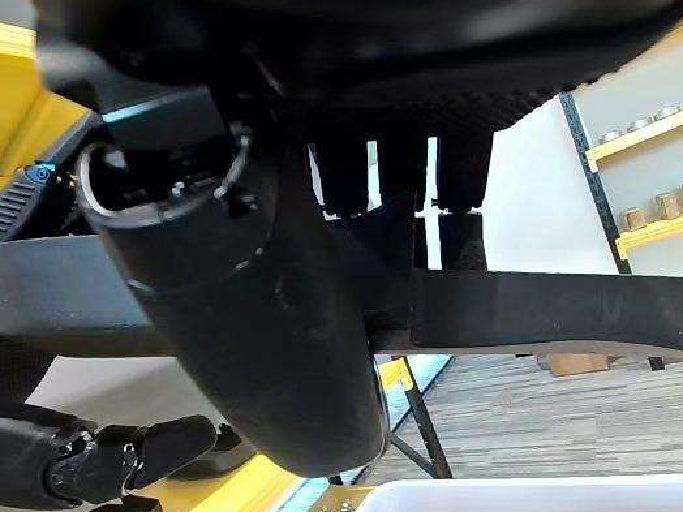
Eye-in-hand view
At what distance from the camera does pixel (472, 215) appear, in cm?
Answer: 12.0 cm
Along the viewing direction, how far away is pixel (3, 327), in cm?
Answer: 12.6 cm
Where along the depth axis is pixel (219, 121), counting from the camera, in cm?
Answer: 5.5 cm
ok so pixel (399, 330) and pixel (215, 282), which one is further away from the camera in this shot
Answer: pixel (399, 330)
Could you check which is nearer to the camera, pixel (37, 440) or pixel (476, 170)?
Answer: pixel (476, 170)
